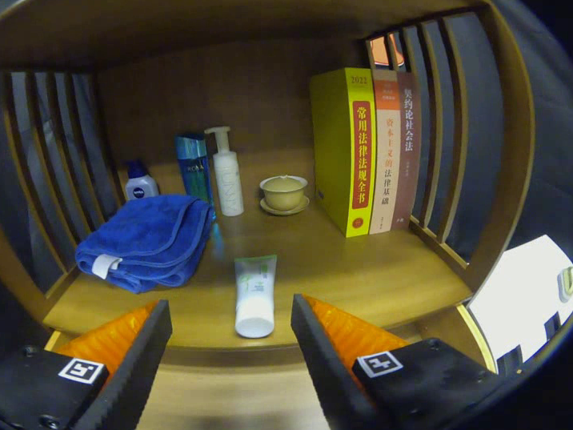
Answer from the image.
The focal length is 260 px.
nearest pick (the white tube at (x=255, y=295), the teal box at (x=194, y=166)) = the white tube
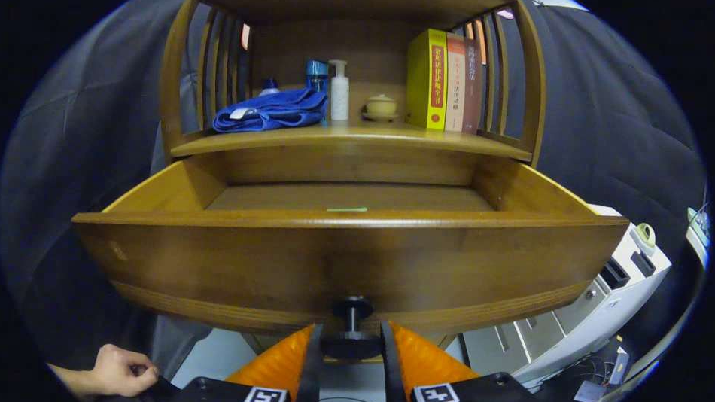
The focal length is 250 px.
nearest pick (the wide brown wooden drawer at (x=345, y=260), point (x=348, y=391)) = the wide brown wooden drawer at (x=345, y=260)
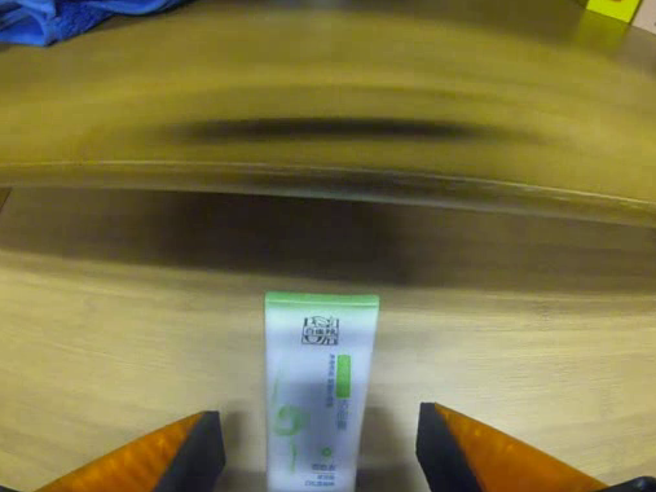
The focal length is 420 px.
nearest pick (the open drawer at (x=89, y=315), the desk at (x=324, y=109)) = the desk
